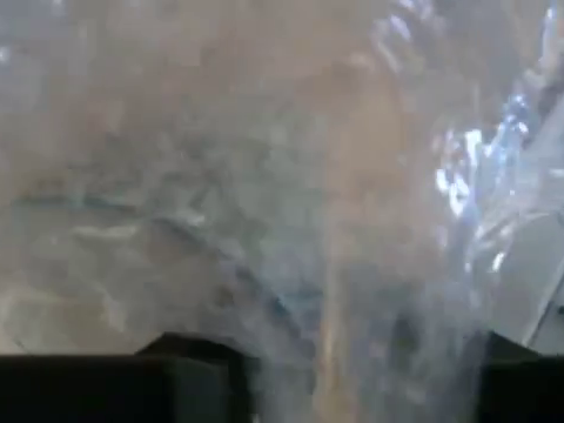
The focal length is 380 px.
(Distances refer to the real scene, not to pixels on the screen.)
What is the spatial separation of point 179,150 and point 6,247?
0.059 metres

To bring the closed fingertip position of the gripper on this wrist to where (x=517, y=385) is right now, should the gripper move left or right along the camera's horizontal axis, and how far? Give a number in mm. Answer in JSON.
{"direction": "right", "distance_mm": 19}

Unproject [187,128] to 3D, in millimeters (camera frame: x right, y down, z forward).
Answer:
(-31, -27, 126)

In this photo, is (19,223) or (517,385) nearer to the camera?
(517,385)

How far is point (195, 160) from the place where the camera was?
12.5cm

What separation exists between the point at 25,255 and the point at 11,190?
2.0cm

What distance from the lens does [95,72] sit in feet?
0.392

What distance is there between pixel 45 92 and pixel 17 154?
2.1 centimetres

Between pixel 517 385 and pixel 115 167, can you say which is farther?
pixel 115 167

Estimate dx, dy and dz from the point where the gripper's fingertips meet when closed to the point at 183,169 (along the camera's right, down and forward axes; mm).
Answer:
(-41, -34, 14)

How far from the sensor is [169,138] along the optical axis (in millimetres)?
124

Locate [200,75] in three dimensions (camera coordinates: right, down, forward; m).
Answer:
(-0.028, -0.046, 0.129)

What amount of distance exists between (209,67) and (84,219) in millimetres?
64

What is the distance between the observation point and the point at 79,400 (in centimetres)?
3.5

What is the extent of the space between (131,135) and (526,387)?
11.8 cm

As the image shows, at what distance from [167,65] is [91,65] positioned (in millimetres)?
23

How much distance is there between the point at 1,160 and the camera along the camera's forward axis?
0.113 metres

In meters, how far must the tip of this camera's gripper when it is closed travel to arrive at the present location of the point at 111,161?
0.072

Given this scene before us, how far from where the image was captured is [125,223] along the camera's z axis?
0.116 metres

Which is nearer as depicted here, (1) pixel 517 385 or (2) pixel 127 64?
(1) pixel 517 385

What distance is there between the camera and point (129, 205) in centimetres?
11.7

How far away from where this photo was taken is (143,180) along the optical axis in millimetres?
119

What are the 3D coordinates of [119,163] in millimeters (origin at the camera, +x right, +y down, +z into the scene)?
(-51, -15, 119)

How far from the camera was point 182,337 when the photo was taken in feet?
0.201
